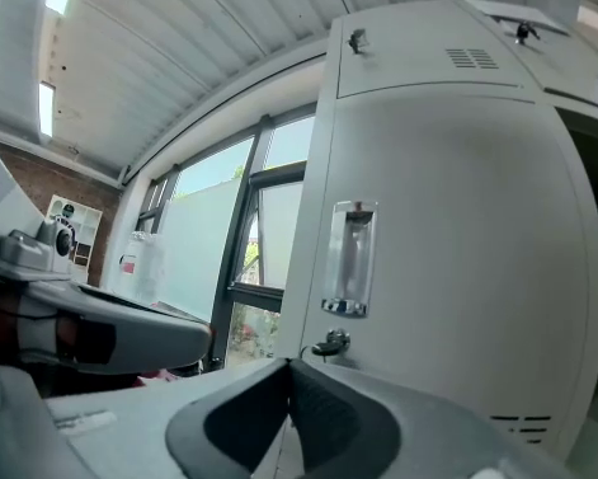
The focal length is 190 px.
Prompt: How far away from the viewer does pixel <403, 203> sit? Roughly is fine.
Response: 160 millimeters

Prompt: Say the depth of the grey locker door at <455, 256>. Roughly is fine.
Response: 127 millimeters

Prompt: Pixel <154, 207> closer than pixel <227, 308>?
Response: No

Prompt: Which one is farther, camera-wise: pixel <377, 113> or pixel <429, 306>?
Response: Pixel <377, 113>

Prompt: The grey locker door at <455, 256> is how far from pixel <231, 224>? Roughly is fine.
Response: 1373 millimeters

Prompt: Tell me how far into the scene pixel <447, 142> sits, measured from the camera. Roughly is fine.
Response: 155 millimeters

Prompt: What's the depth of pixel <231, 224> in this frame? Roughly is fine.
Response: 1352 millimeters

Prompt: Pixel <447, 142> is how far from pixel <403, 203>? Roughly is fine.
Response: 83 millimeters

